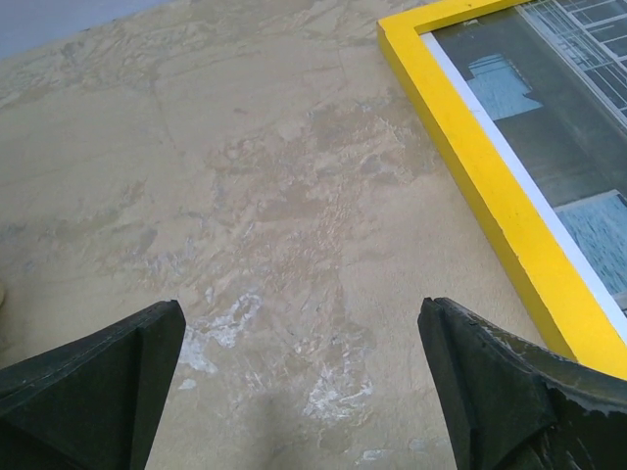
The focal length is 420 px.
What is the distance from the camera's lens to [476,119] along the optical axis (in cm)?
23.0

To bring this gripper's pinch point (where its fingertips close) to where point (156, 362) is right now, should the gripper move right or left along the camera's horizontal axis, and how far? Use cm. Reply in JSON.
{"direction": "left", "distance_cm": 4.4}

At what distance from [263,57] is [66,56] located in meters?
0.19

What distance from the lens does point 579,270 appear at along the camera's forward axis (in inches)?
7.16

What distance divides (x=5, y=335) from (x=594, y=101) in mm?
353

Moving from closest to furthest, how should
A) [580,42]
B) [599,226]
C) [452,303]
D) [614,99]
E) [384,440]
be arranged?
1. [452,303]
2. [384,440]
3. [599,226]
4. [614,99]
5. [580,42]

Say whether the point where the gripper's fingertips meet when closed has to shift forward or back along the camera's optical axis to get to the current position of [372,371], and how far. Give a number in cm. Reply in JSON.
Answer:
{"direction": "forward", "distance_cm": 3.8}

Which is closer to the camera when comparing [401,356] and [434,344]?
[434,344]

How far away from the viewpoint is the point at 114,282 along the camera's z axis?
23.9cm

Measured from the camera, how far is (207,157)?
28.0cm

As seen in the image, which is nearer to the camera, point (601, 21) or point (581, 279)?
point (581, 279)

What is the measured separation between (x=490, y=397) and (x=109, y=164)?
28.3 cm

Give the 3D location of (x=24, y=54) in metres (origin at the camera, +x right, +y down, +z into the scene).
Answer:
(-0.272, -0.170, 0.402)

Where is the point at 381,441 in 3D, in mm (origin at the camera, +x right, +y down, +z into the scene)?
(28, 85, 171)

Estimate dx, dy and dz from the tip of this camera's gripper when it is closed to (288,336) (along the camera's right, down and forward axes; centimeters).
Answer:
(-0.9, 2.2, 5.5)

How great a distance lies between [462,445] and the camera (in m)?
0.12

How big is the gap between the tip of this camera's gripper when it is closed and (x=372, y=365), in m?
0.06

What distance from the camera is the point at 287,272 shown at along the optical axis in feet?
0.73

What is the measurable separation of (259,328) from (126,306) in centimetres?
7.7

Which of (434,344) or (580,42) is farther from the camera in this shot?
(580,42)

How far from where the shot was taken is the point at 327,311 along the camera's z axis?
0.21 meters

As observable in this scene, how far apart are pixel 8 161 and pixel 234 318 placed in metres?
0.24

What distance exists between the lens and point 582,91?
23.7cm

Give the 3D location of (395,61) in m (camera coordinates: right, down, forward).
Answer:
(0.054, -0.115, 0.278)

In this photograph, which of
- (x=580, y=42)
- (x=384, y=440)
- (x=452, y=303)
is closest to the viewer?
(x=452, y=303)

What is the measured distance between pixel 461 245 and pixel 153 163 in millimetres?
205

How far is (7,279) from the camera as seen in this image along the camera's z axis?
0.26 metres
